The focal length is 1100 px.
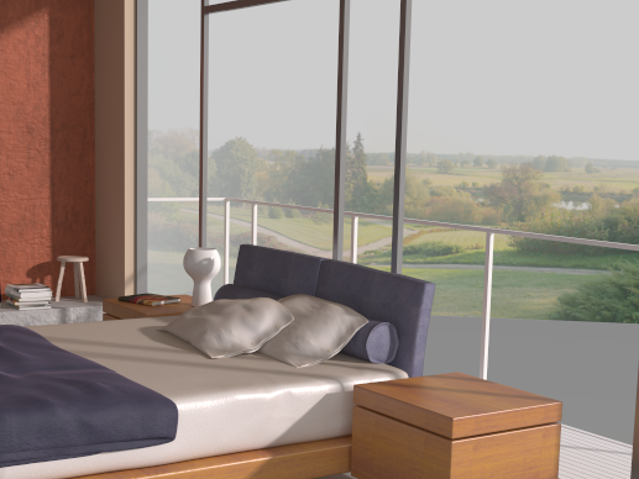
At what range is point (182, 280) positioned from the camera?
1013 inches

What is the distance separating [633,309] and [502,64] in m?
6.24

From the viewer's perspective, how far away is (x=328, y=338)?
491cm

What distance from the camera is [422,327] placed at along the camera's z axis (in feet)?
15.9

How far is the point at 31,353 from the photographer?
4.77 meters

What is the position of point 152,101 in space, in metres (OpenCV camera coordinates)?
(-3.83, -3.15, 25.44)

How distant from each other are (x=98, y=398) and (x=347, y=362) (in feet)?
4.23

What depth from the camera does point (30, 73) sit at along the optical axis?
27.7 feet

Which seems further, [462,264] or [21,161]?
[462,264]

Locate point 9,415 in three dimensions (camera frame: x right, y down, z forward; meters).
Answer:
(-1.07, 0.61, 3.76)

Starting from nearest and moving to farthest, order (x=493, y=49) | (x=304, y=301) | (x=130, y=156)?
(x=304, y=301)
(x=130, y=156)
(x=493, y=49)

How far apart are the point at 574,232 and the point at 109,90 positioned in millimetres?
17784

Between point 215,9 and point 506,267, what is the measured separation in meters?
18.4

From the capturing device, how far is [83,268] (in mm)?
8812

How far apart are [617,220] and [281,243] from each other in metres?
7.62

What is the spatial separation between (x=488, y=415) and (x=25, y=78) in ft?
18.3

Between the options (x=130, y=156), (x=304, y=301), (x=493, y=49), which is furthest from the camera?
(x=493, y=49)

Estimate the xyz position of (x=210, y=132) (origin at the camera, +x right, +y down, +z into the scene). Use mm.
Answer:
(-2491, -2438, 25356)

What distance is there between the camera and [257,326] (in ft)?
16.6

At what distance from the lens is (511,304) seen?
25.0 m

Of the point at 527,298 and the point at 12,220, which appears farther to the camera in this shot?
the point at 527,298

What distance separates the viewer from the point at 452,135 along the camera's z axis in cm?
2477

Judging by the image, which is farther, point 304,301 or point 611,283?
point 611,283
